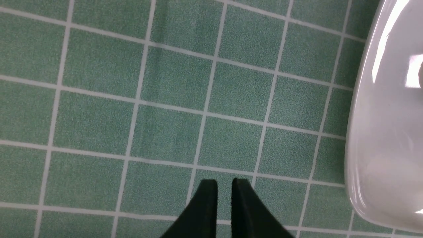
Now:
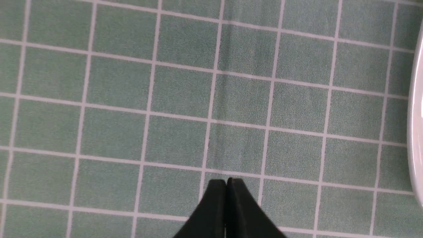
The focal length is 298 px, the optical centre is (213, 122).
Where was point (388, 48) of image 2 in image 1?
[340, 34]
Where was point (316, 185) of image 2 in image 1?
[251, 176]
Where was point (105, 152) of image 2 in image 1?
[0, 134]
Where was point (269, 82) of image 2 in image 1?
[210, 61]
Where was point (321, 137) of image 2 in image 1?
[261, 126]
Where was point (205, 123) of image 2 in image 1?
[132, 104]
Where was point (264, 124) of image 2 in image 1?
[201, 109]
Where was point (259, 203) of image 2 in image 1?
[189, 195]
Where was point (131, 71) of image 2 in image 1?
[36, 32]
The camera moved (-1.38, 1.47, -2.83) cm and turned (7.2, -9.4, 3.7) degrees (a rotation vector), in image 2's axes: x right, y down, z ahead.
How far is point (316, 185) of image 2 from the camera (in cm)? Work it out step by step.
Same point in image 1: (251, 176)
Lens distortion: small
With the camera's turn undone = (251, 176) rotated by (-7.2, 9.4, -3.7) degrees = (309, 214)
Parallax in y = 214 - 185 = 29 px
Pixels from centre = 214 - 122 = 92 px
Depth = (focal length * move down - pixels from centre * move ahead) / parallax = (298 * 1.47 - 92 * (-2.83)) / 29 = (438.06 - (-260.36)) / 29 = 698.42 / 29 = 24.1 cm
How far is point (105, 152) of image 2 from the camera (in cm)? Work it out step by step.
Same point in image 1: (0, 134)
Lens distortion: small
With the camera's turn undone = (0, 134) rotated by (-7.2, 9.4, -3.7) degrees = (66, 180)
Parallax in x = 66 - 105 = -39 px
Pixels from centre = 66 - 213 = -147 px
Depth = (focal length * move right - pixels from centre * move ahead) / parallax = (298 * (-1.38) - (-147) * (-2.83)) / (-39) = (-411.24 - 416.01) / (-39) = -827.25 / (-39) = 21.2 cm
